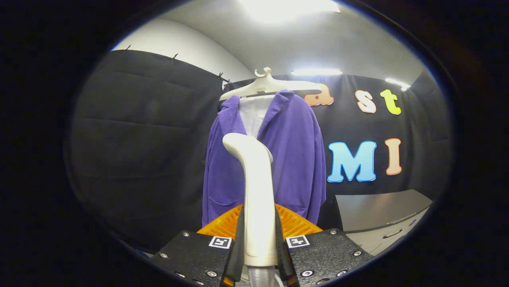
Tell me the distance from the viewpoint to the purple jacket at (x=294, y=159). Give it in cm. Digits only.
30.9
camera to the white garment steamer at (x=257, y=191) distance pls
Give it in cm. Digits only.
12.4
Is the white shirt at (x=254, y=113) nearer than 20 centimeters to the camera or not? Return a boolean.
false
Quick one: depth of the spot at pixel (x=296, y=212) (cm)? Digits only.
27.6
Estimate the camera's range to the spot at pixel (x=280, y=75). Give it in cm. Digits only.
97.8
